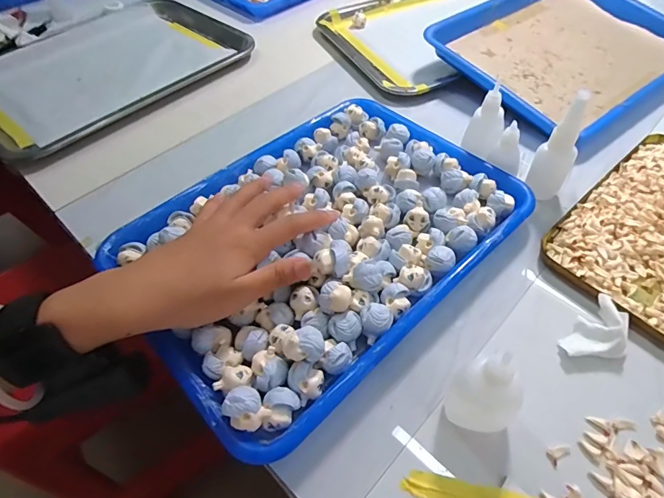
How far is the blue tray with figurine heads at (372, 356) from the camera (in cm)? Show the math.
Opposite edges: (233, 458), (514, 176)
Actual size ≈ 35.4 cm
Size in the image = √((514 - 233)² + (458 - 176)²) = 398 px
Focal length ≈ 410 px
Distance = focal length × actual size / size in the image = 410 × 35.4 / 398 = 36.5 cm
